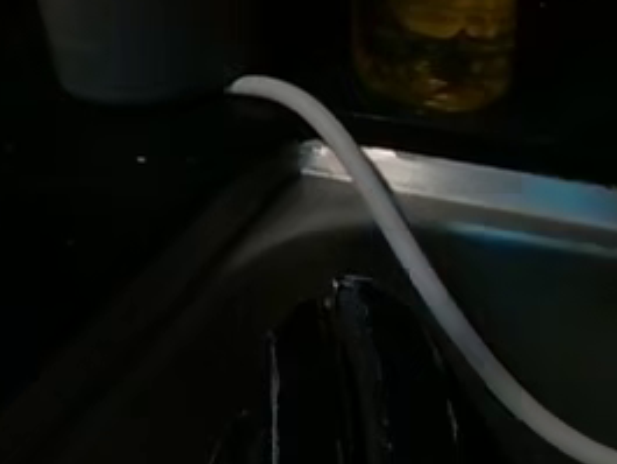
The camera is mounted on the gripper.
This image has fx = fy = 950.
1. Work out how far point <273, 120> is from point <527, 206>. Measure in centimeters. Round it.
Estimated: 12 centimeters.
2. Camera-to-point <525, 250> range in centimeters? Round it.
Roughly 41 centimeters from the viewpoint.
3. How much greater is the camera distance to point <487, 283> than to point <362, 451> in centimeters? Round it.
It's 34 centimeters deeper.
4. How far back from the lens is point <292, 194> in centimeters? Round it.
Roughly 44 centimeters from the viewpoint.
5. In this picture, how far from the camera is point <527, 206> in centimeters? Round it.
The depth is 42 centimeters.
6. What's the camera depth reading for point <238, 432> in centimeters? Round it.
9 centimeters or so.
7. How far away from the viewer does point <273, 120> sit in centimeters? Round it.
About 45 centimeters.
